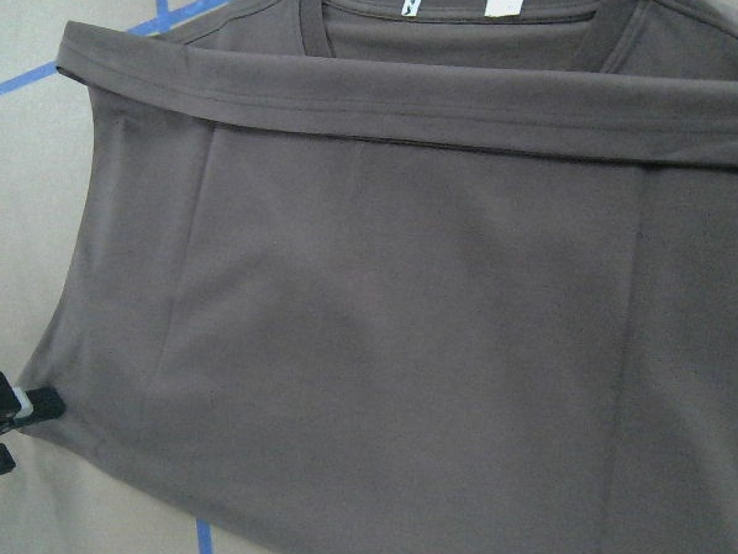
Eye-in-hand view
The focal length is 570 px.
Which sits further from the lens, the spot at (288, 512) or the spot at (734, 231)? Tell me briefly.
Answer: The spot at (288, 512), by depth.
